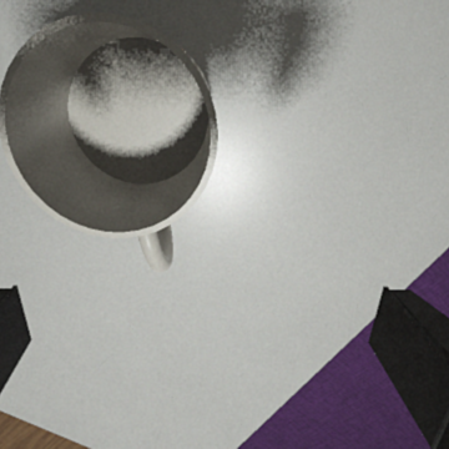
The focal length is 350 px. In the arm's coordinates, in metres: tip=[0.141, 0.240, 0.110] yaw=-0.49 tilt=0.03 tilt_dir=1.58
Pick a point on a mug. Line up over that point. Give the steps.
Mug: at (109, 129)
Spot straight below the gripper: (201, 163)
Error right in the picture ≈ -0.057 m
Error up in the picture ≈ 0.023 m
Picture right, in the arm's axes = (cos(yaw), sin(yaw)) = (cos(-0.49), sin(-0.49)) = (0.882, -0.471)
Picture up, in the arm's axes = (-sin(yaw), cos(yaw)) = (0.471, 0.882)
Move = error right * picture right + error up * picture up = -0.057 * (0.882, -0.471) + 0.023 * (0.471, 0.882) = (-0.039, 0.047) m
New position = tip + move = (0.141, 0.240) + (-0.039, 0.047) = (0.102, 0.287) m
Length of the move = sqrt((-0.039)^2 + 0.047^2) = 0.061 m
Lined up already (within 0.02 m)? 0.061 >= 0.02, so no
